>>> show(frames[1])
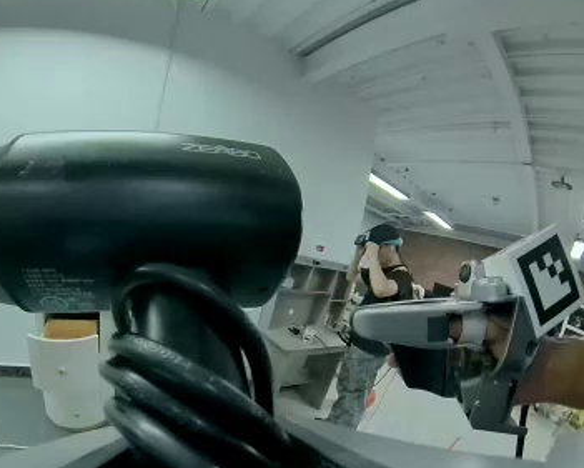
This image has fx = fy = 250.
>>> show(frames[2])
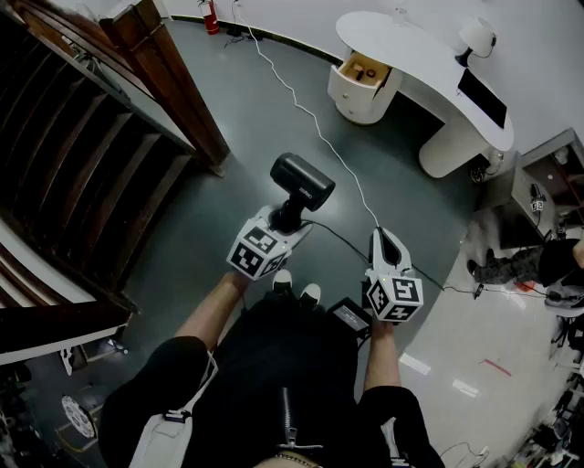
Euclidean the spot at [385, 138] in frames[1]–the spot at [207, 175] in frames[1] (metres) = 3.6
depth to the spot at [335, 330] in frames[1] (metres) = 2.3
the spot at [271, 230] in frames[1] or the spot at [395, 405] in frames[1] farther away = spot at [395, 405] in frames[1]
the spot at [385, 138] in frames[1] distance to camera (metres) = 3.3
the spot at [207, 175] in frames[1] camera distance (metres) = 0.1
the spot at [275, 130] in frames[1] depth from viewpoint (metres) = 1.9
